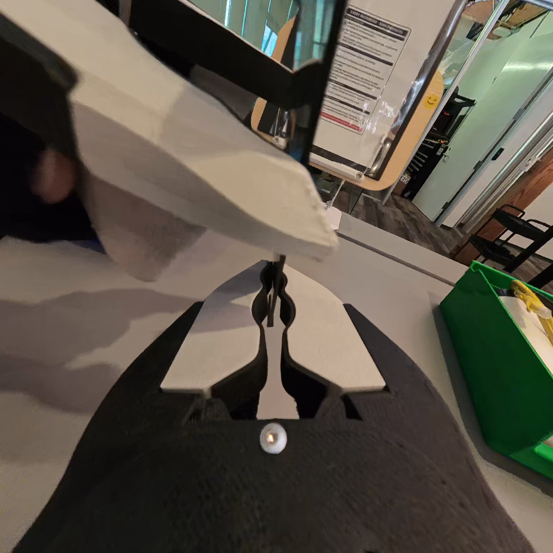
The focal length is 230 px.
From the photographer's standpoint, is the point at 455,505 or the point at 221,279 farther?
the point at 221,279

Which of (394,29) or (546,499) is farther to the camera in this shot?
(394,29)

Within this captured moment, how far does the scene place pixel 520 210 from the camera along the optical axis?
2.077 meters

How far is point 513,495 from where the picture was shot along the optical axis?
0.757 feet

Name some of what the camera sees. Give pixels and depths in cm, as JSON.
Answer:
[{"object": "grey table", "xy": [389, 284], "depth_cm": 46.6}]

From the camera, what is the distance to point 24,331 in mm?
207

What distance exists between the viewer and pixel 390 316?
38.9 centimetres

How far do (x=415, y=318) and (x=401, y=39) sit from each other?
0.504 meters

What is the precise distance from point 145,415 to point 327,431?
4.5 centimetres

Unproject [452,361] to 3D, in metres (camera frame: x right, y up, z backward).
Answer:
(0.267, -0.129, -0.353)

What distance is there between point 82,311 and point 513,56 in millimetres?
5666

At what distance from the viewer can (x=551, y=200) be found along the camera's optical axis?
3.602 m

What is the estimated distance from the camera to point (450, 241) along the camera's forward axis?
3330mm

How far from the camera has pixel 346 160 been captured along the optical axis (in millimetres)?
490

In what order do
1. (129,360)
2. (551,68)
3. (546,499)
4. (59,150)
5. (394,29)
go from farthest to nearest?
1. (551,68)
2. (394,29)
3. (546,499)
4. (129,360)
5. (59,150)

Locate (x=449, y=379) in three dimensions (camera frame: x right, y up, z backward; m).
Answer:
(0.240, -0.143, -0.322)

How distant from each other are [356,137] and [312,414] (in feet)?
1.665

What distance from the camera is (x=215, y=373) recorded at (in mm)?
68
